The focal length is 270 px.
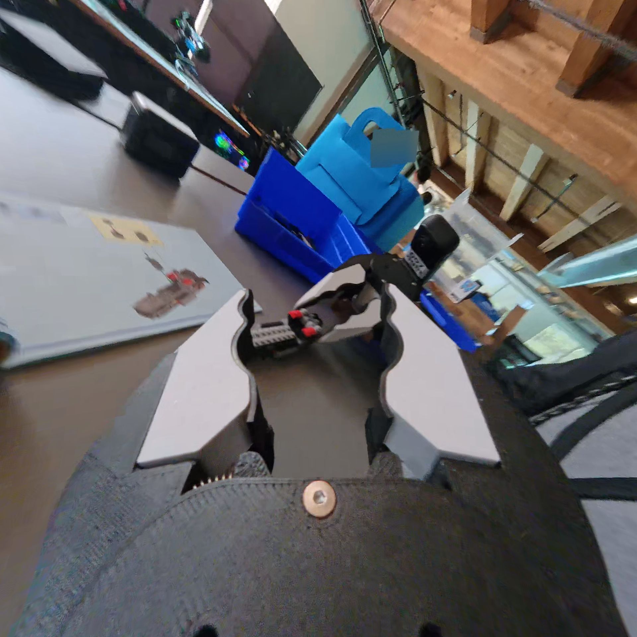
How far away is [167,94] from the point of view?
2673 mm

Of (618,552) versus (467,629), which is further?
(618,552)

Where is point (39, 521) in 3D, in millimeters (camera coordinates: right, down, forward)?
(-100, 72, 95)

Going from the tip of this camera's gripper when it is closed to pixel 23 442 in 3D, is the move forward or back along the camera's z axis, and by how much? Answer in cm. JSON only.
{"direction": "back", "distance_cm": 4.6}

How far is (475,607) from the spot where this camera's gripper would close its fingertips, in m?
0.130

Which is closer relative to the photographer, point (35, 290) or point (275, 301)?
point (35, 290)

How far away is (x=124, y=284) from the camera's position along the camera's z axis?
0.190 metres

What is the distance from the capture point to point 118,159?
305 millimetres

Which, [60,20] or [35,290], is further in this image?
[60,20]

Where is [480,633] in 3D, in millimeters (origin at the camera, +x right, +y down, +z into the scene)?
(22, 43, 37)

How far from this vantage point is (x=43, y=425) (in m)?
0.113

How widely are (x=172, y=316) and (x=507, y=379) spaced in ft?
1.517

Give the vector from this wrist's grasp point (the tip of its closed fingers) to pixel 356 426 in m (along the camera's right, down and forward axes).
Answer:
(0.038, 0.124, 0.116)

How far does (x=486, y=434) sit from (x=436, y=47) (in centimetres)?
510.4

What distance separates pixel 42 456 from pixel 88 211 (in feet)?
0.631

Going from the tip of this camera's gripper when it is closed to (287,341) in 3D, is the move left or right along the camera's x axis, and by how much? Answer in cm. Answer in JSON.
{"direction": "left", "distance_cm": 3.1}

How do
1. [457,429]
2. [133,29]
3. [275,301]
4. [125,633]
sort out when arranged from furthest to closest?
[133,29] > [275,301] > [457,429] > [125,633]

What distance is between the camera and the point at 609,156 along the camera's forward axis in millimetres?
2742

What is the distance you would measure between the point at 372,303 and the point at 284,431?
17.8 centimetres

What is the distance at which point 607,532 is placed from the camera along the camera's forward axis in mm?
194

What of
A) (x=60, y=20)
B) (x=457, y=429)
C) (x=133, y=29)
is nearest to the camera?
(x=457, y=429)

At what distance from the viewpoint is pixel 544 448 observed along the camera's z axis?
63 millimetres

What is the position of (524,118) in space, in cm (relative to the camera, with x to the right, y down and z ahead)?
(236.1, -229.7, 306.5)

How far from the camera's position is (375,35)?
3.888 meters

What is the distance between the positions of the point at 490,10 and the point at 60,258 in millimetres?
4677

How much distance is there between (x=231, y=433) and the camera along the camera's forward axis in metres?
0.067

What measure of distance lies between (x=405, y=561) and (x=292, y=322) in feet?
0.799
